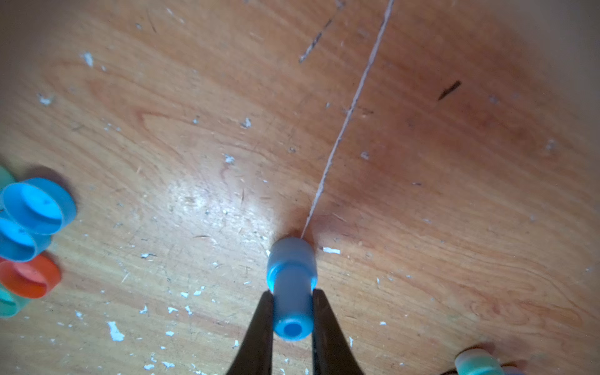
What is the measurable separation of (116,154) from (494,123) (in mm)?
171

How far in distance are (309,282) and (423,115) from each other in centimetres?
8.5

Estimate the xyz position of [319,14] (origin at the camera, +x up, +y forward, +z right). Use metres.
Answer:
(0.058, 0.078, 0.009)

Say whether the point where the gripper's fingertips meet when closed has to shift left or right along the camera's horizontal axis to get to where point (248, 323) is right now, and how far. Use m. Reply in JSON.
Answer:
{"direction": "left", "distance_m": 0.031}

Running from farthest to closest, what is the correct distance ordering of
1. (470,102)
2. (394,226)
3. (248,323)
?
1. (248,323)
2. (394,226)
3. (470,102)

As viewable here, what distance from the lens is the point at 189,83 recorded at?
0.09m

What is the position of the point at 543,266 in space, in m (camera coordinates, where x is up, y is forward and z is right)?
(-0.045, 0.122, 0.145)

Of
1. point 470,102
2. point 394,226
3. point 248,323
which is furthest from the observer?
point 248,323

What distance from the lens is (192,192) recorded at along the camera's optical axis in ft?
0.34

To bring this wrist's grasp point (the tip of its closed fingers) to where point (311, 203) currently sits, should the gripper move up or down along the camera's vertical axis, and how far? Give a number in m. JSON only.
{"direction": "up", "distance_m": 0.041}

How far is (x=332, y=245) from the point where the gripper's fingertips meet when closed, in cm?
3.5

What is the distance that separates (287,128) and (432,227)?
91mm

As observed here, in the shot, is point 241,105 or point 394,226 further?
point 394,226

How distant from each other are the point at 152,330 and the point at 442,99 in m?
0.21

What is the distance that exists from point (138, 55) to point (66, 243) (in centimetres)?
10.8

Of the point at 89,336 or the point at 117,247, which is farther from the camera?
the point at 89,336

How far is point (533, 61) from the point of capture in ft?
0.27

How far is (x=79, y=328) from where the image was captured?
0.14 m

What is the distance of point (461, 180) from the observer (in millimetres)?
102

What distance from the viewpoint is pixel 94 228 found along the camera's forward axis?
113mm

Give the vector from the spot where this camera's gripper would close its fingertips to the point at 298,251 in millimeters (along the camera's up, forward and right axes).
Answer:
(18, 11, 2)

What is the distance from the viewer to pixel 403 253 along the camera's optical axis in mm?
119

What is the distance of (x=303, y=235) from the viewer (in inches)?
4.50

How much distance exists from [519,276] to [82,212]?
0.25 metres

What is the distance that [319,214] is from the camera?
109 mm

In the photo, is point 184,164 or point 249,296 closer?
point 184,164

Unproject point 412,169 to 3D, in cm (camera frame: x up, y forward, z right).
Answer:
(0.6, 10.0, 5.6)
